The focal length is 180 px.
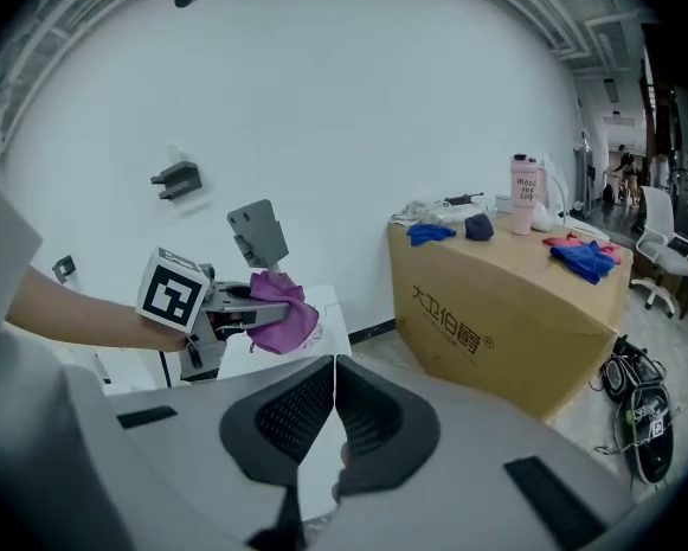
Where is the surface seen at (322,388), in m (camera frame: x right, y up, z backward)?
(-0.012, -0.063, -0.090)

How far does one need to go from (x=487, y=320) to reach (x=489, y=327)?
1.9 cm

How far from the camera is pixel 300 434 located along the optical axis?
2.81 inches

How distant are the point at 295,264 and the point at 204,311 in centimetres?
58.3

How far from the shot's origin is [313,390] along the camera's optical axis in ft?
0.271

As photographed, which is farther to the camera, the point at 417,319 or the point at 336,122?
the point at 417,319

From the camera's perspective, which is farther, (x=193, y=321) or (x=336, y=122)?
(x=336, y=122)

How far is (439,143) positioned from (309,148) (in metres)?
0.594

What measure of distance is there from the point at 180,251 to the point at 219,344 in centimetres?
69.1

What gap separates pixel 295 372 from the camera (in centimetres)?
8.3

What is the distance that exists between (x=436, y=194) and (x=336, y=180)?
0.480 meters

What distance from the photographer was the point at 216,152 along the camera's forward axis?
0.493 metres

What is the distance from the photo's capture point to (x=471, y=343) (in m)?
0.418

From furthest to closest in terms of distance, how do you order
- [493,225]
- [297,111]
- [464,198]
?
[464,198] → [493,225] → [297,111]

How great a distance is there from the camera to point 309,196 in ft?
2.117

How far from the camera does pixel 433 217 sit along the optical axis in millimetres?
627

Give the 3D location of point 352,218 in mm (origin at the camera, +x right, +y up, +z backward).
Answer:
(35, 235, -720)

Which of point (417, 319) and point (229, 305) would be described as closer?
point (229, 305)

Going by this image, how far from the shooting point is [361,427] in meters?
0.076

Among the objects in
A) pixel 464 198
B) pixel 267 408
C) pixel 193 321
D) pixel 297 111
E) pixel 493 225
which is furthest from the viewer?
pixel 464 198

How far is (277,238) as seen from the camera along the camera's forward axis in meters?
0.252

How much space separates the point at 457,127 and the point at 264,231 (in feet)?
3.372

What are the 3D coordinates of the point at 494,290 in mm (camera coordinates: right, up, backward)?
(326, -34, -324)
